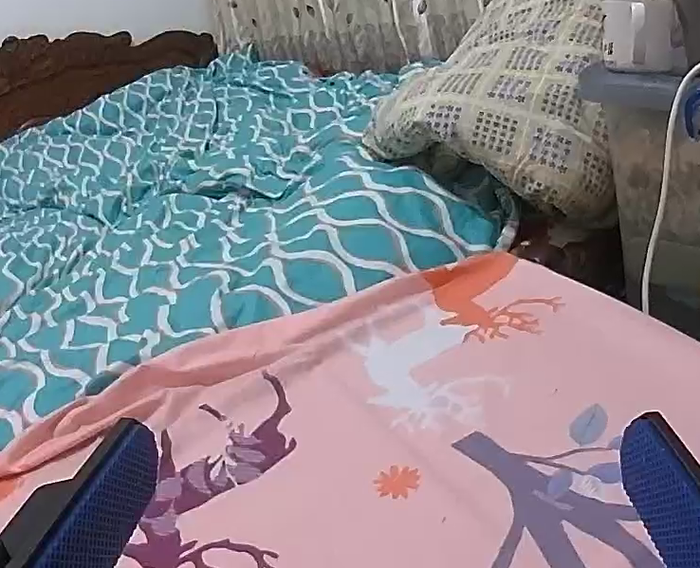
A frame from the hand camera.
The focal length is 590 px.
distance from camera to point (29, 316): 84cm
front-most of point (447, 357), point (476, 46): point (447, 357)
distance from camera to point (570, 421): 40cm
